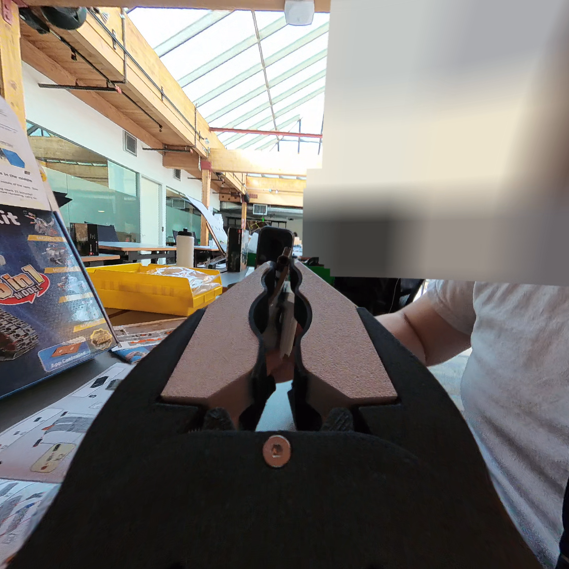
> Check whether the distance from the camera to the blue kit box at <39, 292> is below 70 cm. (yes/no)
Yes
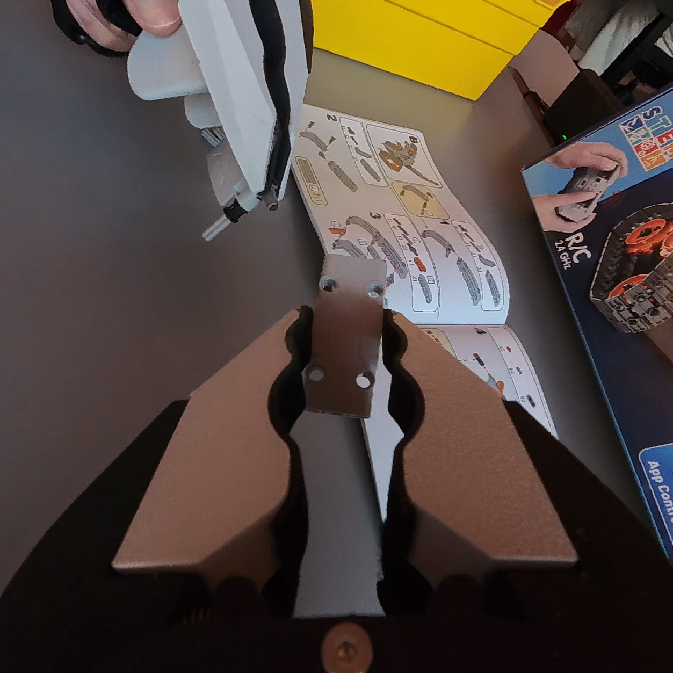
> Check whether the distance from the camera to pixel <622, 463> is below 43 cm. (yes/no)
Yes
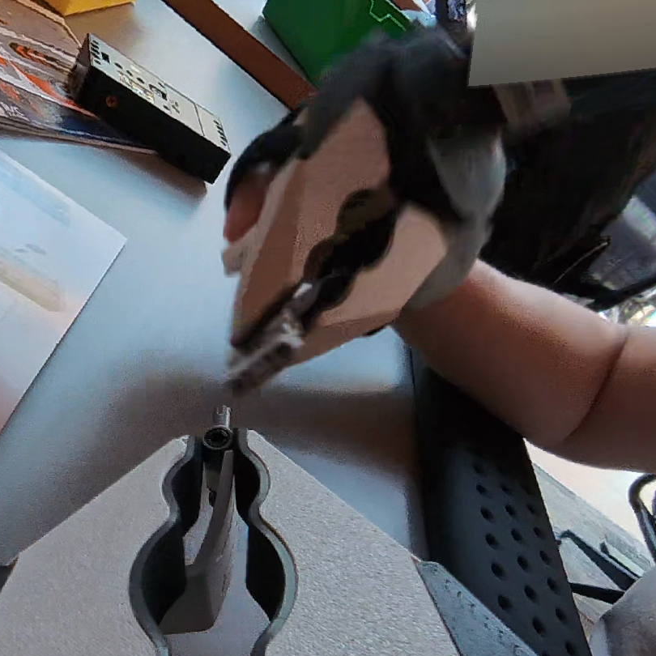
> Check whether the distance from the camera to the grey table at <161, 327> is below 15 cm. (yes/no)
No
